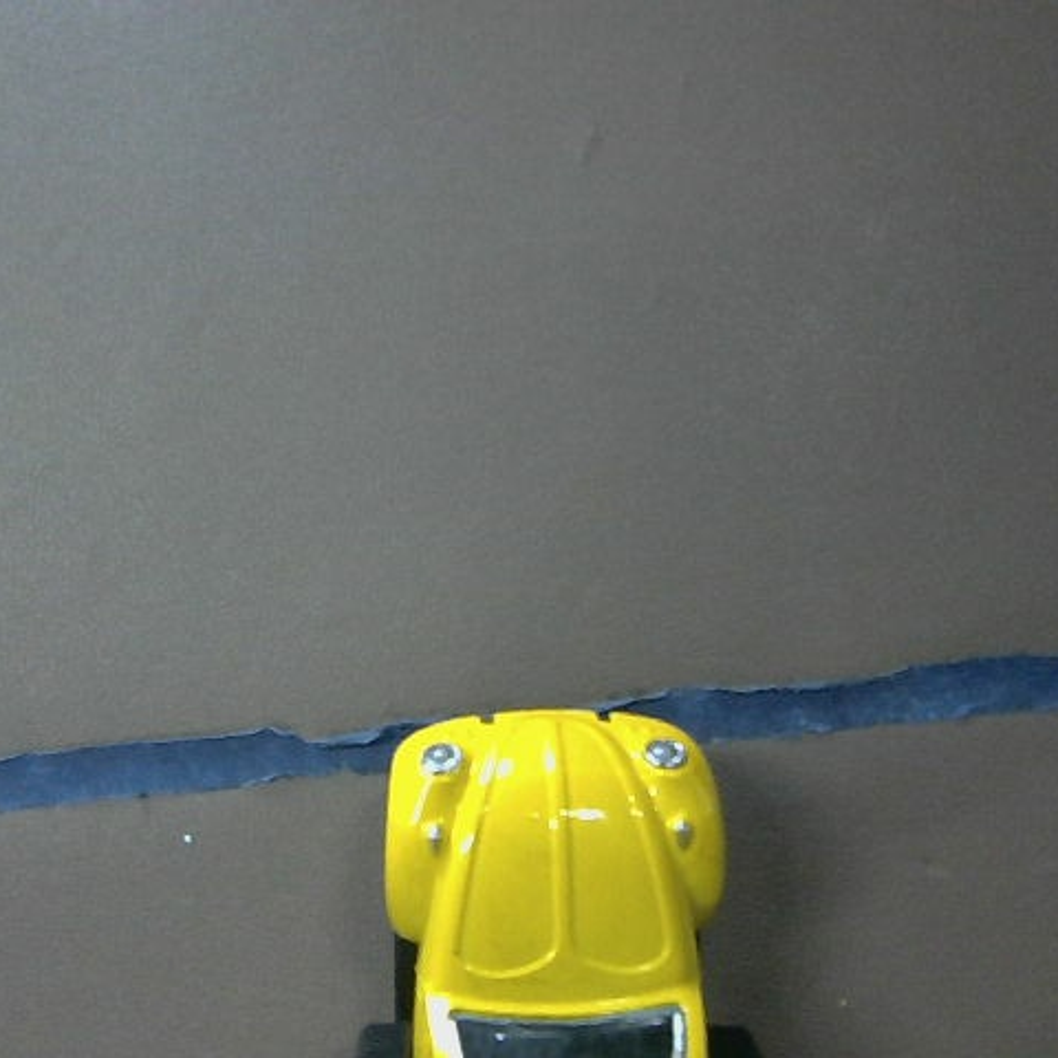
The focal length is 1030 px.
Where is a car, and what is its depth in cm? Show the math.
Pixel: (556, 893)
Edge pixels: (384, 882), (724, 882)
Span in the image = 724 - 384 = 340 px
True span: about 4.6 cm
Depth = focal length * true span / span in the image = 1030 * 4.6 / 340 = 13.9 cm
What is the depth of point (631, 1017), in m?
0.13
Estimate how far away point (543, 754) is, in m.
0.14
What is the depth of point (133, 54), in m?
0.20
